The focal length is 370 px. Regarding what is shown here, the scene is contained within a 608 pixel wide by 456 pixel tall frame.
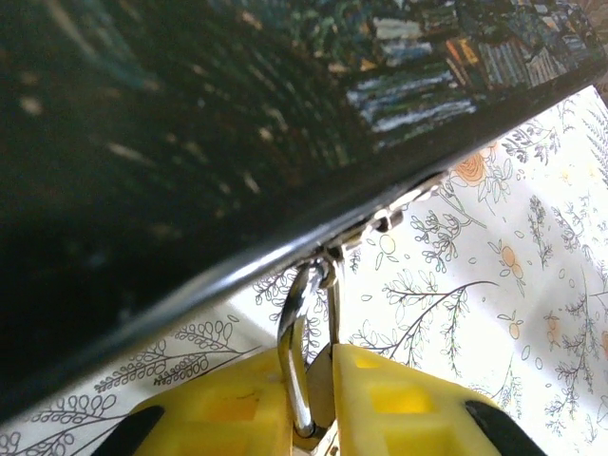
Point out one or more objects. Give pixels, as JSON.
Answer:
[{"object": "clasp", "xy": [335, 255]}]

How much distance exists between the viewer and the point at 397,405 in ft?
0.24

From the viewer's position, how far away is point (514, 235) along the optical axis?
0.721 feet

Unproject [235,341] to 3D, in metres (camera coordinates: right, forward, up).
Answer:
(-0.022, 0.110, -0.034)

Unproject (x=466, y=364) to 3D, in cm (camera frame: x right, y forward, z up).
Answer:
(7.0, 16.1, -5.9)

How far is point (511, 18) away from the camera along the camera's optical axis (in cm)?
7.7

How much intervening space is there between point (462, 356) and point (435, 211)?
69 millimetres

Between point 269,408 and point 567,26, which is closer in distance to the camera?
point 269,408

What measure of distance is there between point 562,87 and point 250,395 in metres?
0.09

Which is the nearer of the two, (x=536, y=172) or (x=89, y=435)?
(x=89, y=435)

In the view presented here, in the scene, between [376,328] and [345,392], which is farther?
[376,328]

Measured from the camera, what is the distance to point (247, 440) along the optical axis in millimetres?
56

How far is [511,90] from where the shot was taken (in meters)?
0.07

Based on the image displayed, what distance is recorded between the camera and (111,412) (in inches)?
3.49

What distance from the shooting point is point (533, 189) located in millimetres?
254

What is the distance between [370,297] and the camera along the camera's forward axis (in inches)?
5.66

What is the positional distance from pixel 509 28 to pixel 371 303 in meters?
0.10

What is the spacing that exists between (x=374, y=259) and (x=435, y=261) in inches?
1.50
